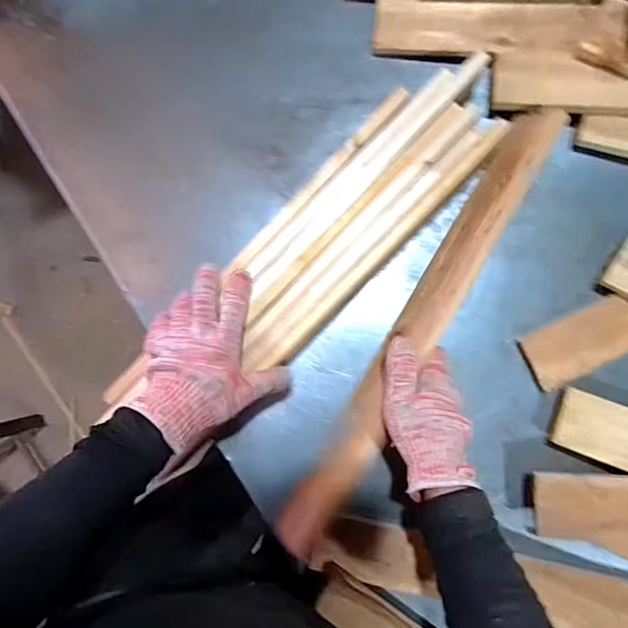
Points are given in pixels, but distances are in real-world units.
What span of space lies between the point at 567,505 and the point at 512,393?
0.384 ft

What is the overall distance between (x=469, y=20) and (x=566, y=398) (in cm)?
41.8

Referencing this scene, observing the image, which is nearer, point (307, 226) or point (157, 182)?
point (307, 226)

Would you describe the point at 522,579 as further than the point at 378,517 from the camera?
No

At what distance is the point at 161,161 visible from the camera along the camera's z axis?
535mm

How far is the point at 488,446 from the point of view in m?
0.498

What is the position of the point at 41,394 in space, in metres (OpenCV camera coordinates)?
(-0.774, 0.229, 1.309)

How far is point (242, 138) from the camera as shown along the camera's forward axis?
1.727 ft

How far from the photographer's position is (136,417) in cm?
37.4

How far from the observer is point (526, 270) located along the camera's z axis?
508 millimetres

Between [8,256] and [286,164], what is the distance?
1190 mm

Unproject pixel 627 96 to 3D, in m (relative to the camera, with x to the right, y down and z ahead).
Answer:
(0.318, -0.221, 0.467)

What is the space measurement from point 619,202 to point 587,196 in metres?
0.033

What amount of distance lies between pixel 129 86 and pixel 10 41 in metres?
0.161

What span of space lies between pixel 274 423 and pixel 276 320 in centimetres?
12.5

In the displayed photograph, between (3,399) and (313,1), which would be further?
(3,399)

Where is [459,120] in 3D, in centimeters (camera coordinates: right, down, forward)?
(14.5, -19.3, 46.0)

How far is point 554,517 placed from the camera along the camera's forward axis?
17.81 inches

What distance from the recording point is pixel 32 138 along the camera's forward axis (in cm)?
53.8

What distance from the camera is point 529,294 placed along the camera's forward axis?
503mm

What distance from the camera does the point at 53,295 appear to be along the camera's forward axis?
131.1 centimetres

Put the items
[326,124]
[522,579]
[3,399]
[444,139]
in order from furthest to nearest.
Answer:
1. [3,399]
2. [326,124]
3. [444,139]
4. [522,579]

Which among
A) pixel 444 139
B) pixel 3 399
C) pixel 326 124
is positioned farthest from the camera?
pixel 3 399
